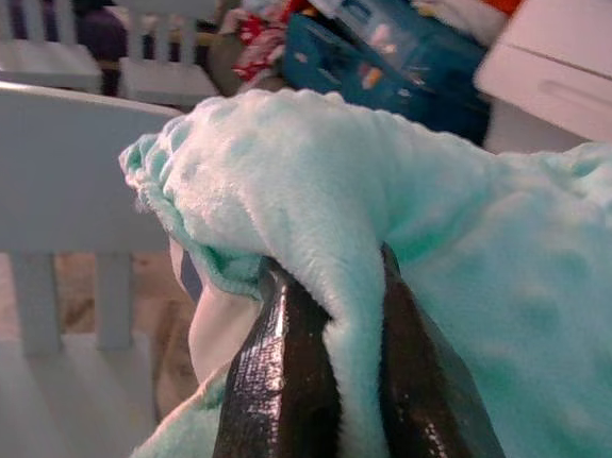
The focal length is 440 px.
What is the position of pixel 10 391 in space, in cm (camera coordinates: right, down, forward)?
(-31.7, 17.4, 45.9)

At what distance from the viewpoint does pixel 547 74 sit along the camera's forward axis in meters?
0.686

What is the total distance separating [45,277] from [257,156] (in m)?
0.555

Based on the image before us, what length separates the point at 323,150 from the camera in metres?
0.086

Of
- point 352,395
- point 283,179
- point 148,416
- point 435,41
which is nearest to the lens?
point 352,395

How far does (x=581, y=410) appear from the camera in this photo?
0.286ft

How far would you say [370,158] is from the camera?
0.327 ft

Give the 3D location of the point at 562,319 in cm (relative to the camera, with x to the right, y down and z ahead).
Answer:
(5.8, 2.1, 9.8)

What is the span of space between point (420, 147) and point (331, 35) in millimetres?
1000

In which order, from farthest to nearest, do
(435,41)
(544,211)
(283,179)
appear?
(435,41)
(544,211)
(283,179)

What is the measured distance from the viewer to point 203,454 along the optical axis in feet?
0.242

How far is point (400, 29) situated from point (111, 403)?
2.625ft

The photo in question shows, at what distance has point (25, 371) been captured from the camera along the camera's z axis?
47.9 cm

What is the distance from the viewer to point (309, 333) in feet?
0.207

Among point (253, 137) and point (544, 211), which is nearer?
point (253, 137)

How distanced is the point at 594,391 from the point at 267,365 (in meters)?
0.073

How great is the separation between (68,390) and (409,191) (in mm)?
504

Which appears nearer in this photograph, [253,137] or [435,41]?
[253,137]

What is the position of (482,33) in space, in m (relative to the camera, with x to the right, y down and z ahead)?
(0.355, -0.394, 0.875)

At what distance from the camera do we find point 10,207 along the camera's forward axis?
470 mm

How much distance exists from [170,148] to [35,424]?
46.3cm

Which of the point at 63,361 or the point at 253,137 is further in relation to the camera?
the point at 63,361

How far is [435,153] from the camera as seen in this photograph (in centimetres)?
12.5
